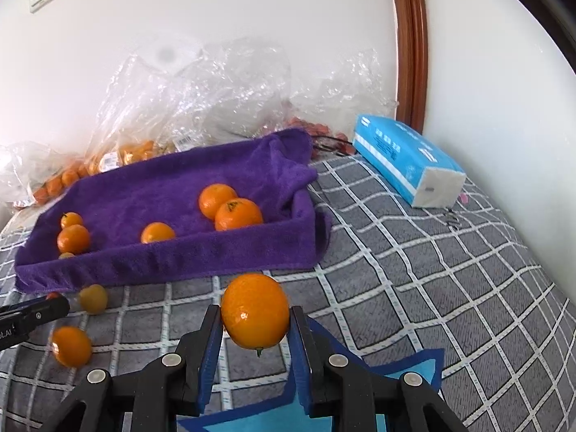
If paper is unrolled rightward across the image from beyond both, which of the yellow-green fruit near <92, 298> or the orange near <253, 303> vanishes under it first?
The yellow-green fruit

If the lens is focused on the blue tissue pack, should I tell the photographer to turn the focus farther or nearer to sharpen the orange near <253, 303>?
Nearer

Which would less easily pass through a narrow gap, the yellow-green fruit near <92, 298> or the blue tissue pack?
The blue tissue pack

Switching this landscape shot to portrait by rotating it 90 degrees to the left, is the blue tissue pack below or above the orange near <253, 303>?
Above

If this photo were rotated 90 degrees clockwise, would the yellow-green fruit near <92, 298> end up below or above the blue tissue pack?
Above

A snug case is made for the yellow-green fruit near <92, 298> and another for the blue tissue pack. Which case should the gripper reach for to store the blue tissue pack, the smaller box or the bigger box?
The bigger box

